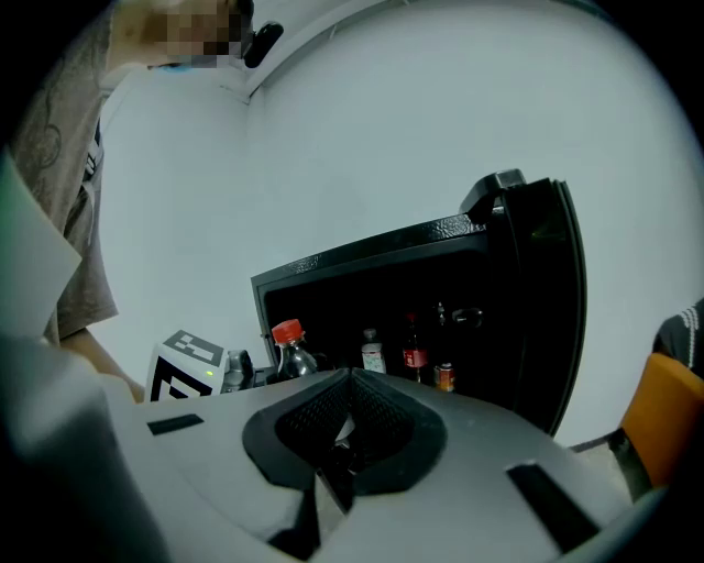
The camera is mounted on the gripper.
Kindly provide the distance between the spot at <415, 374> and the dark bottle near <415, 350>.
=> 8.2 centimetres
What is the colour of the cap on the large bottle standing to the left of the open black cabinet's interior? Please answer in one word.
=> Red
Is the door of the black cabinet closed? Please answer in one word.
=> No
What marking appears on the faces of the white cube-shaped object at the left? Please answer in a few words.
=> Black-and-white square marker patterns
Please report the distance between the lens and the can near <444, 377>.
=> 32.5 centimetres
